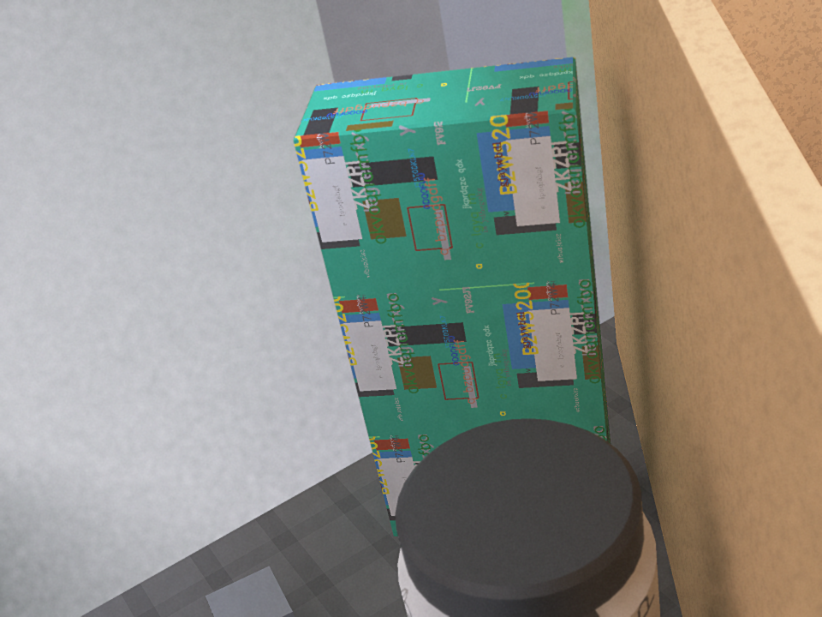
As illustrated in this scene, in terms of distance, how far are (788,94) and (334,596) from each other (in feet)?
0.825

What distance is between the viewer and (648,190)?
1.046ft

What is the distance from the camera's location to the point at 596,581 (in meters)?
0.252

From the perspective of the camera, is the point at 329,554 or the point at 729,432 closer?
the point at 729,432

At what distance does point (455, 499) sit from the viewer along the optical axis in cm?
27.3

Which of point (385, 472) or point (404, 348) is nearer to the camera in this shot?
point (404, 348)

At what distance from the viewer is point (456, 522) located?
0.877ft

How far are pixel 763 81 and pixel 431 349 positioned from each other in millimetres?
165

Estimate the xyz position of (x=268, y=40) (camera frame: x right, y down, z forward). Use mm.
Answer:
(-394, -739, 3158)

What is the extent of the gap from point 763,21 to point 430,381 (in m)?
0.178

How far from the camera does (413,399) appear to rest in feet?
1.294

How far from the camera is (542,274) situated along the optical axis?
358 mm

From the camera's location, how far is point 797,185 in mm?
183

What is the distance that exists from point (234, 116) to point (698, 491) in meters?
2.588

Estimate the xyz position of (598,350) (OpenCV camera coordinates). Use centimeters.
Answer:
(6.2, 1.4, 37.9)

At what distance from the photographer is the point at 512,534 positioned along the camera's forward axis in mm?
261

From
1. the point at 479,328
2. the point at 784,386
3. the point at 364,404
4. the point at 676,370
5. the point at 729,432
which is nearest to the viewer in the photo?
the point at 784,386
